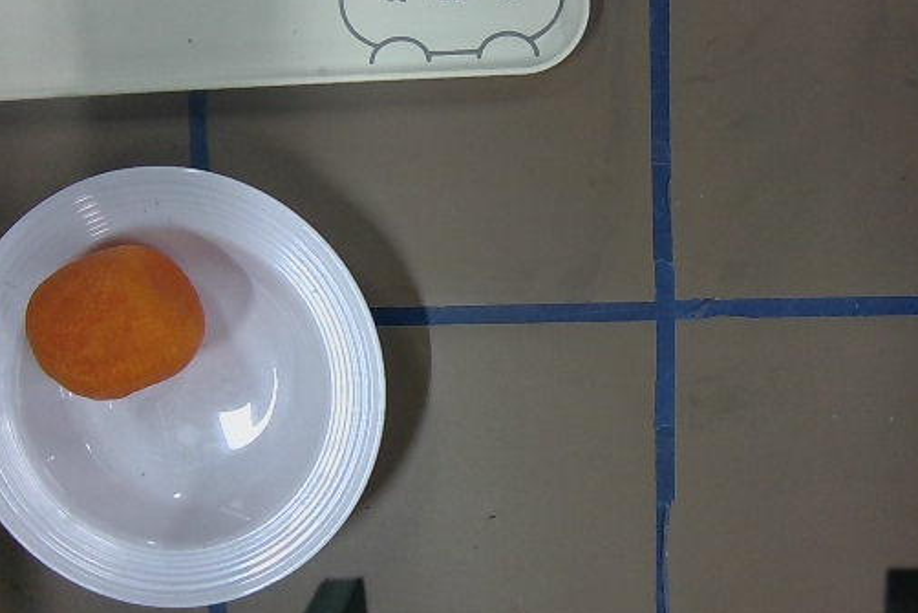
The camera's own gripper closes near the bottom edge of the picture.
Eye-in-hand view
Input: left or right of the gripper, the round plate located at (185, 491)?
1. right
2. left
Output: 2
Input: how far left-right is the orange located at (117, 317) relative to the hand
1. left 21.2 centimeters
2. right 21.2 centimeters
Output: 1
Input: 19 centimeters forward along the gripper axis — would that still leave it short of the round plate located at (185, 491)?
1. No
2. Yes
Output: 2
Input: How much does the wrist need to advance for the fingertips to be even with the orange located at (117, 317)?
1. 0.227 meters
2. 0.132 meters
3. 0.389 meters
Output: 1
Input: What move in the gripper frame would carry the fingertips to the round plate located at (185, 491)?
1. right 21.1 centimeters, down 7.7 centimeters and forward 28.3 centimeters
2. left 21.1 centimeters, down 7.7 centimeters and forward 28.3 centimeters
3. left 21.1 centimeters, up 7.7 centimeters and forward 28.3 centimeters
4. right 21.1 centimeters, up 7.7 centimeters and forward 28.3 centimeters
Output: 2
